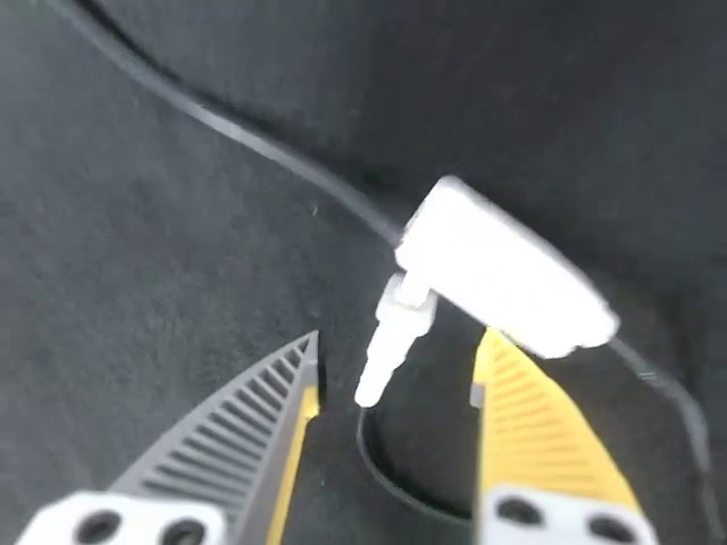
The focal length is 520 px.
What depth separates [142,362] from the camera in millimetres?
163

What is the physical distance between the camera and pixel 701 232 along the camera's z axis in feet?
0.479

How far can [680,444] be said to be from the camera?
17.5 cm

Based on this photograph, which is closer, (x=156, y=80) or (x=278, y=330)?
(x=156, y=80)

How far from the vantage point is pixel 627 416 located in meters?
0.170

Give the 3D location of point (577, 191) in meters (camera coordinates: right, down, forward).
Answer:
(0.062, -0.020, 0.142)

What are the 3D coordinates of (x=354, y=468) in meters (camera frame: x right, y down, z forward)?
(0.002, 0.070, 0.180)

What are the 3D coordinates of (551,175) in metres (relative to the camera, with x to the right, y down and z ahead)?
(0.054, -0.024, 0.140)

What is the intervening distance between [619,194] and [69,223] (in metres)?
0.152

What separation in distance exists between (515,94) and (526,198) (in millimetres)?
28

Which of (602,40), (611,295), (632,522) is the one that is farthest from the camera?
(611,295)

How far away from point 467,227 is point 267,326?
6.8cm

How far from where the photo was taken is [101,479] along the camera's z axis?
0.597 feet

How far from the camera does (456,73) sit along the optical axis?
0.130 meters

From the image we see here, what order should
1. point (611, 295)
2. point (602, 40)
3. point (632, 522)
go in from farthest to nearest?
point (611, 295)
point (602, 40)
point (632, 522)

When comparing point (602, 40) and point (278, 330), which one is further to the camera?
point (278, 330)

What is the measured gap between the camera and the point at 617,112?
13.4 centimetres

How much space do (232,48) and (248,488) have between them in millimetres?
101

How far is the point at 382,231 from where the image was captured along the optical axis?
146 millimetres

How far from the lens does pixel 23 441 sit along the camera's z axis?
17.5 cm

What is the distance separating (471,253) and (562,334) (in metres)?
0.035

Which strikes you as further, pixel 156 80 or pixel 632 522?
pixel 156 80

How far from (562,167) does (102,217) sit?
0.127 meters
